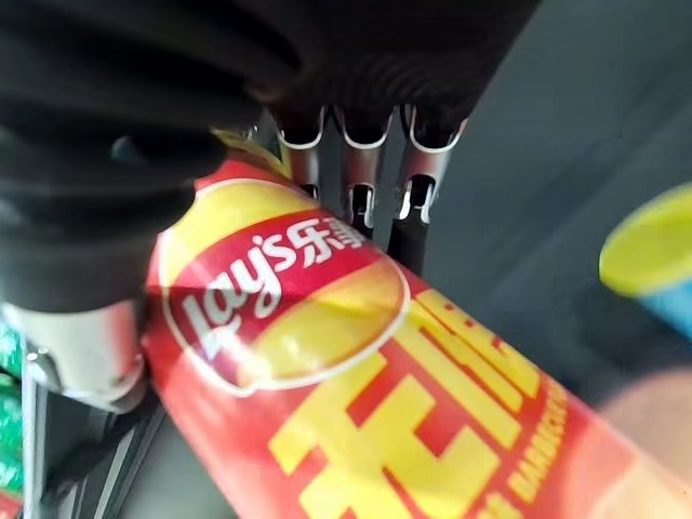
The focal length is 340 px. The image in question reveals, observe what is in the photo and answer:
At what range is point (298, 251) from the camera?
80 mm

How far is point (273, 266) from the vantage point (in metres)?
0.078

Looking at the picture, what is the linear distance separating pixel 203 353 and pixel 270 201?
1.63 inches

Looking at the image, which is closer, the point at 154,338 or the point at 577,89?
the point at 154,338

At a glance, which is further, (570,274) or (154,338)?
(570,274)

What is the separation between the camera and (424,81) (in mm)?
71

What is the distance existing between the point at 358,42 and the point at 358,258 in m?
0.043

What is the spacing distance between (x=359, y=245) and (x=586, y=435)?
60mm

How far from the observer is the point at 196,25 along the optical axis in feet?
0.139

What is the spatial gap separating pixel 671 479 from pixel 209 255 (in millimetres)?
106

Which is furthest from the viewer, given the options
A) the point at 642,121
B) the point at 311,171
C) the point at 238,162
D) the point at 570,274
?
the point at 570,274

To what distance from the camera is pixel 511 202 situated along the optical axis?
366 millimetres

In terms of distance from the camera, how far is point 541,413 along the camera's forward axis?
66 millimetres

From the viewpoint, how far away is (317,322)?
7.1 cm

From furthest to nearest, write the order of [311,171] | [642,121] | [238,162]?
[642,121] → [311,171] → [238,162]

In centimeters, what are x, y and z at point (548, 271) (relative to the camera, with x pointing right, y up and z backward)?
(23.8, 0.4, -37.2)

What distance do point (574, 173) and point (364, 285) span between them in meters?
0.361

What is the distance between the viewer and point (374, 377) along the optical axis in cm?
6.5

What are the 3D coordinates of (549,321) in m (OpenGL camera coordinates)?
(0.253, -0.052, -0.394)

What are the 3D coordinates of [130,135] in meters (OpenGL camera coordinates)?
(-0.027, 0.019, -0.047)

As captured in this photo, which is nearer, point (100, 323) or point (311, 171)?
point (100, 323)

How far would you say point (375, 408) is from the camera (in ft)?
0.205

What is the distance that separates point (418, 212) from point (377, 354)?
0.254 feet
